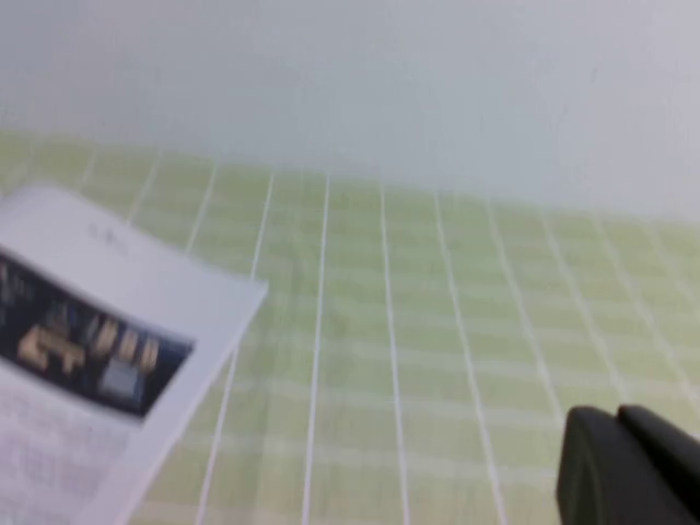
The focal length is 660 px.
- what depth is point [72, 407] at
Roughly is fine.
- It's 34 centimetres away.
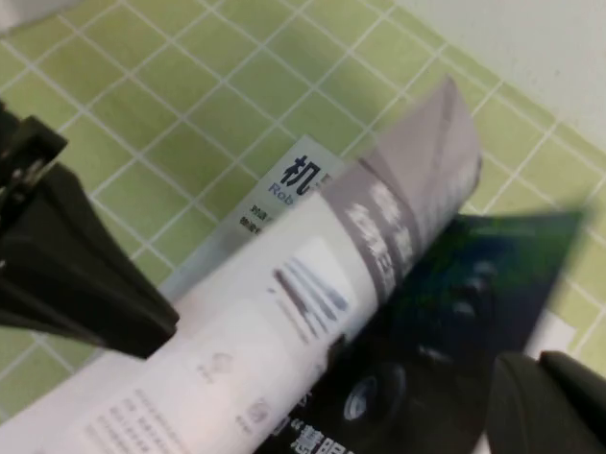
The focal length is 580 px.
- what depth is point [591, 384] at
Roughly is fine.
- It's 10 centimetres away.
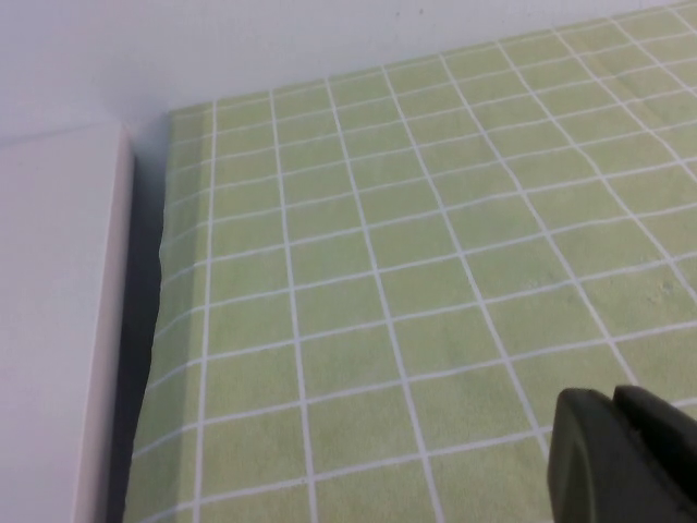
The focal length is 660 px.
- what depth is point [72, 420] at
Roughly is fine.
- It's 34 centimetres away.
